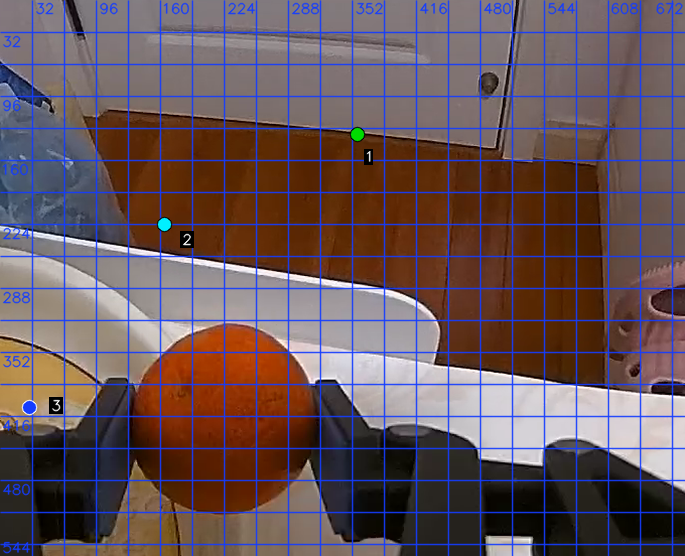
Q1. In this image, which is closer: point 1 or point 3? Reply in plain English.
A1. Point 1 and point 3 differ in depth, and the closer of them is point 3.

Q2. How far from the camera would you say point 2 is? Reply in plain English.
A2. From the look of it, point 2 is 124.0 cm from the camera.

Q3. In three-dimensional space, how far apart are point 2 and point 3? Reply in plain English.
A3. Measured in 3D, the distance from point 2 to point 3 is 104.9 cm.

